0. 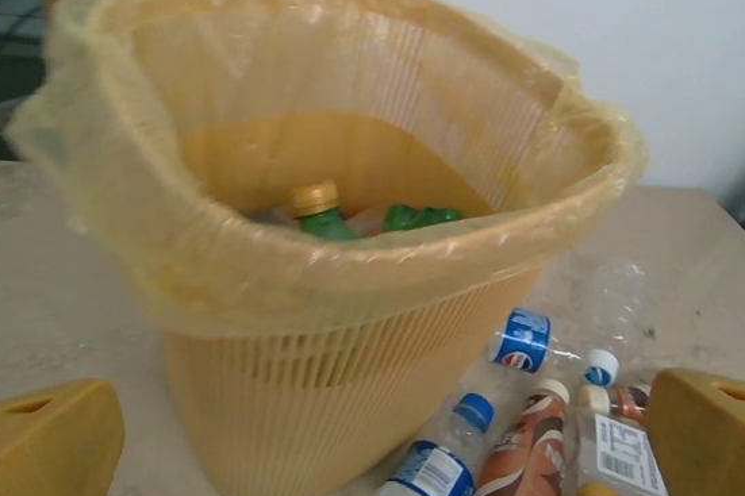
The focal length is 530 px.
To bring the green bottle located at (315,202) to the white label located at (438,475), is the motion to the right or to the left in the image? Right.
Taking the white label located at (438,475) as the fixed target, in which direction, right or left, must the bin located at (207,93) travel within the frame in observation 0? Right.
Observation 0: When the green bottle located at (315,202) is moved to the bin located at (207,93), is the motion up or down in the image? Up.
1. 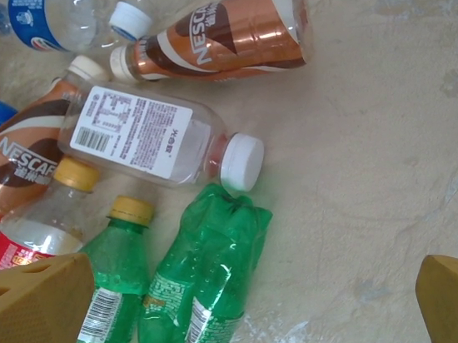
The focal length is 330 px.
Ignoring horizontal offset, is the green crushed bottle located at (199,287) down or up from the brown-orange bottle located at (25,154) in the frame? Down.
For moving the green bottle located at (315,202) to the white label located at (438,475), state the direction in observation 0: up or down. Down.
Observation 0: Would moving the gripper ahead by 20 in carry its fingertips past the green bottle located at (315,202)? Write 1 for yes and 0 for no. 1
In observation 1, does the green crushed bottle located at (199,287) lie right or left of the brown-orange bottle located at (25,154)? Right.
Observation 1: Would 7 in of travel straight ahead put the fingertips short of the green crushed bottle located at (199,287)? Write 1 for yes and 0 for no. 0
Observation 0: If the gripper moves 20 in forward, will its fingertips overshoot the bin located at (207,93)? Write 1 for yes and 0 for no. 1
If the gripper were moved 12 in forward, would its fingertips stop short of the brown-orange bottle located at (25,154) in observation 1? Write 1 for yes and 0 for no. 0
